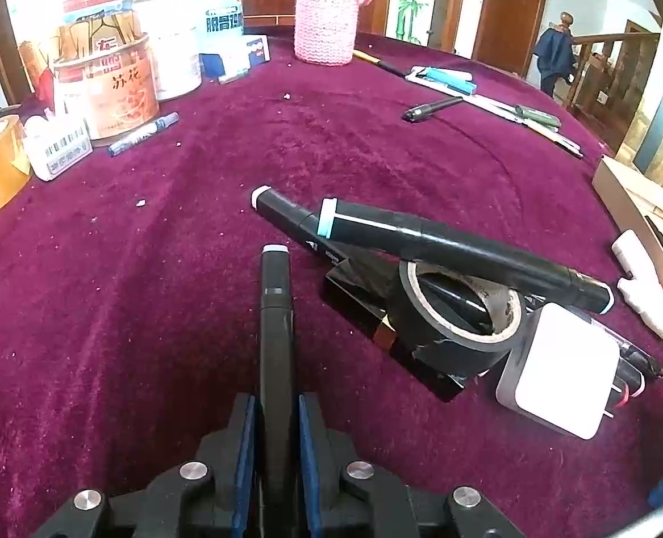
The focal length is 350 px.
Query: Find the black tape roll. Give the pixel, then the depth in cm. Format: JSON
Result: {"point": [456, 313], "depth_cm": 14.5}
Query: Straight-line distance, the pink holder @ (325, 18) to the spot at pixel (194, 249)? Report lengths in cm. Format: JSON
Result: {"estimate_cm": 35.8}
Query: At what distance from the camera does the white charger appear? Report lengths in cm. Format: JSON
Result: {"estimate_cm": 11.6}
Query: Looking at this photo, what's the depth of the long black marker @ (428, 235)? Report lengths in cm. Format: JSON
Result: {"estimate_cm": 12.4}
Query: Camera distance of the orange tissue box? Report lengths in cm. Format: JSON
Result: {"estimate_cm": null}
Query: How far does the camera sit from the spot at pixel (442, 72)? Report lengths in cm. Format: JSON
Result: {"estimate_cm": 41.4}
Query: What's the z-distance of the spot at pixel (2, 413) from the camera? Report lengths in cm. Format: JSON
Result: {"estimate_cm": 9.3}
